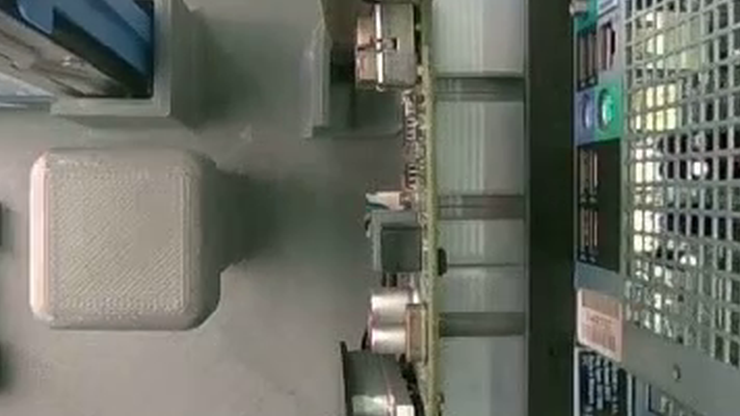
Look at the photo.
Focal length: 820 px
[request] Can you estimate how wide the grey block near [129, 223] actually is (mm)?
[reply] Somewhere near 32 mm.
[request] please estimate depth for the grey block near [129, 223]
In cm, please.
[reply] I'd estimate 12.8 cm.
